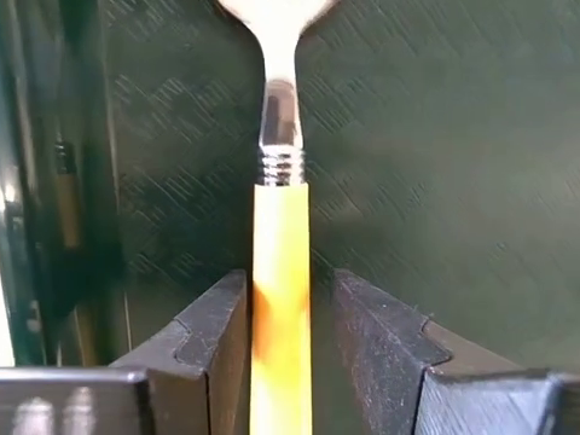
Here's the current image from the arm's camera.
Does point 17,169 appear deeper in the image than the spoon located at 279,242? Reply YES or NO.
NO
